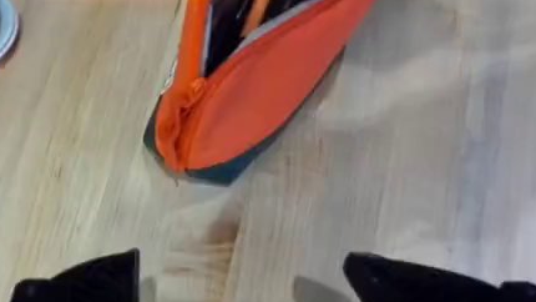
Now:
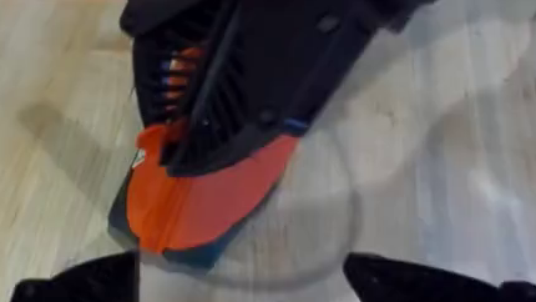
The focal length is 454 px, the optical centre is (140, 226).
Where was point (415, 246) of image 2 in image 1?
[455, 154]
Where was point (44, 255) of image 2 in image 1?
[100, 172]
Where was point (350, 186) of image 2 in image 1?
[395, 94]
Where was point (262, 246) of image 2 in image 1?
[296, 159]
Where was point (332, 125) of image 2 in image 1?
[384, 28]
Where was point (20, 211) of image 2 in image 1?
[78, 134]
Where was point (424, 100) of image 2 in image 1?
out of view
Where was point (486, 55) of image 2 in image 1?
out of view
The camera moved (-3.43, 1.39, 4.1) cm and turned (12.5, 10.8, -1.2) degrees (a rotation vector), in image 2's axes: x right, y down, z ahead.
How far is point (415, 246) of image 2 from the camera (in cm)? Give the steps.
In image 1: (455, 154)
Lens distortion: small
Without the rotation = (455, 154) rotated by (-12.5, -10.8, 1.2) degrees = (340, 261)
Disparity in x = 340 - 415 = -75 px
Pixels from centre = 340 - 140 = 200 px
Depth = (focal length * move right - pixels from centre * move ahead) / disparity = (454 * (-3.43) - 200 * 4.1) / (-75) = (-1557.22 - 820) / (-75) = -2377.22 / (-75) = 31.7 cm
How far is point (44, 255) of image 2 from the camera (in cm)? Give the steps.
In image 1: (100, 172)
Lens distortion: small
Without the rotation = (100, 172) rotated by (-12.5, -10.8, 1.2) degrees = (11, 270)
Disparity in x = 11 - 44 = -33 px
Pixels from centre = 11 - 140 = -129 px
Depth = (focal length * move right - pixels from centre * move ahead) / disparity = (454 * (-3.43) - (-129) * 4.1) / (-33) = (-1557.22 - (-528.9)) / (-33) = -1028.32 / (-33) = 31.2 cm
